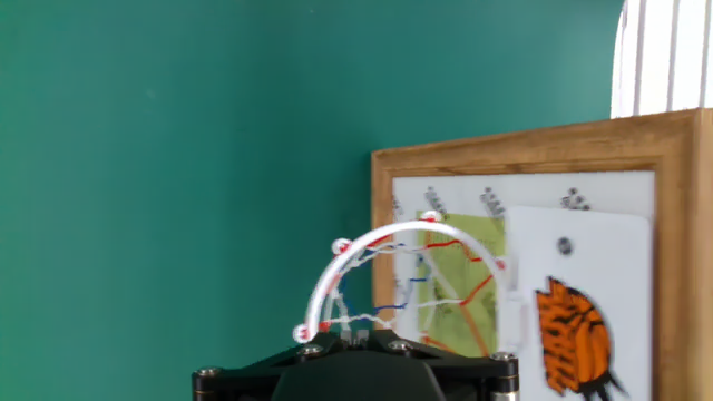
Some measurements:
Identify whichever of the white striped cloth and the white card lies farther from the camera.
I'd go with the white striped cloth.
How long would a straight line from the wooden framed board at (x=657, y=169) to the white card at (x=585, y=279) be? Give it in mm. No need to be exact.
~80 mm
